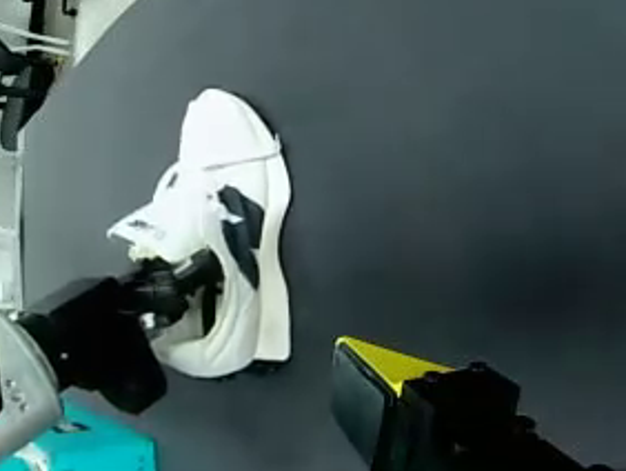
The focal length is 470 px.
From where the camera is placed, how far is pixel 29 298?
0.941 metres

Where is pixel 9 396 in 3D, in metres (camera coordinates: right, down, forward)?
(-0.167, 0.102, 0.221)

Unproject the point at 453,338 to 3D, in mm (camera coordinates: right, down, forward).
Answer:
(111, 79, 343)

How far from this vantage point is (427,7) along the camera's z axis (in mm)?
356

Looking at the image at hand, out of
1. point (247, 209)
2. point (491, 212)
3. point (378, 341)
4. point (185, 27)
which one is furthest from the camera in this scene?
point (185, 27)

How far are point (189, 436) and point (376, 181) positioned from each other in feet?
1.244

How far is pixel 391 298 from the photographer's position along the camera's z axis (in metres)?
0.380

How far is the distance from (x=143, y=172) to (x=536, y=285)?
529 millimetres

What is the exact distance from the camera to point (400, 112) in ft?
1.237

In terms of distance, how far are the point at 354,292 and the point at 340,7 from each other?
261 mm

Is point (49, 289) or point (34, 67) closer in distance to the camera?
point (49, 289)

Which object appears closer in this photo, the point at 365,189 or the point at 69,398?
the point at 365,189

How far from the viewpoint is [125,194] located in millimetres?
659

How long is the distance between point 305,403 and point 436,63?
1.042 feet

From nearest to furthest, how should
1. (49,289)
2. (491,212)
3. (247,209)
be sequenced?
(491,212) < (247,209) < (49,289)

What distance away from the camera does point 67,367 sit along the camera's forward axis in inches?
10.82

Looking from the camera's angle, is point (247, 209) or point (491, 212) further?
point (247, 209)

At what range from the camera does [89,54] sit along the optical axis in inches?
30.88

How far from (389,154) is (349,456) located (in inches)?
10.31

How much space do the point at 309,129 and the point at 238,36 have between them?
6.50 inches

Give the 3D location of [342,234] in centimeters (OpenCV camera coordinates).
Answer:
(2.7, -0.1, 41.3)

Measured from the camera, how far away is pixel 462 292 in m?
0.341

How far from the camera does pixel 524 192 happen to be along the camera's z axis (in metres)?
0.313
